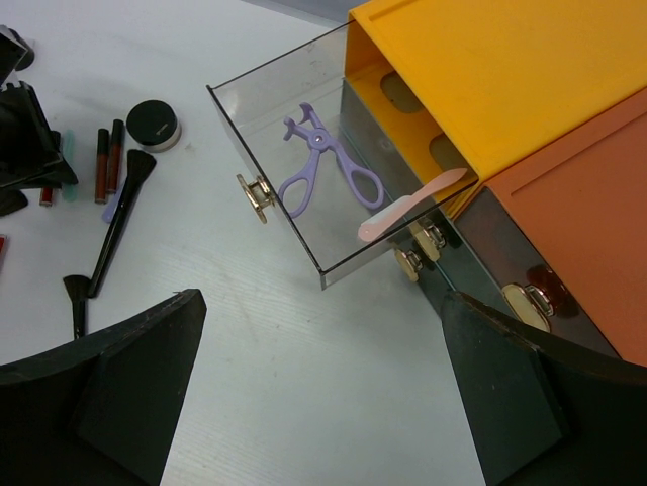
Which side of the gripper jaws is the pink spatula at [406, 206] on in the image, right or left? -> right
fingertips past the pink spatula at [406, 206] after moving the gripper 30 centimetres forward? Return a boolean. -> true
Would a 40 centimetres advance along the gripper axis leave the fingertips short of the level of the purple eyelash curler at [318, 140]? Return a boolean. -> false
